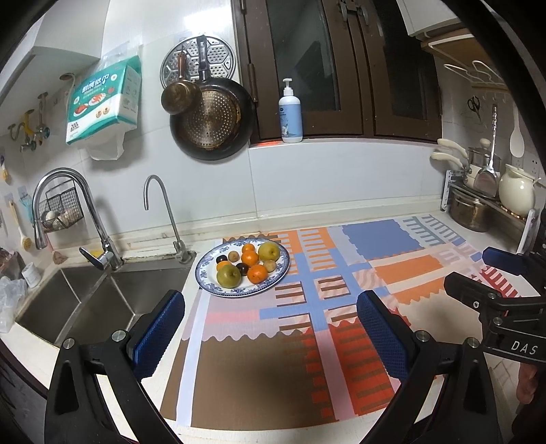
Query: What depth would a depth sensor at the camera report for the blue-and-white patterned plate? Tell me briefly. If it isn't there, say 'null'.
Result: About 43.6cm from the camera.
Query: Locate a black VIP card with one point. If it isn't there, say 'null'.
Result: null
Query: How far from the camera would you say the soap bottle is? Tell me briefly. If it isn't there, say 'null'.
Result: 49.1cm from the camera.
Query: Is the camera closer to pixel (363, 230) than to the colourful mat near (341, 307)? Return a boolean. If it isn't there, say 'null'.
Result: False
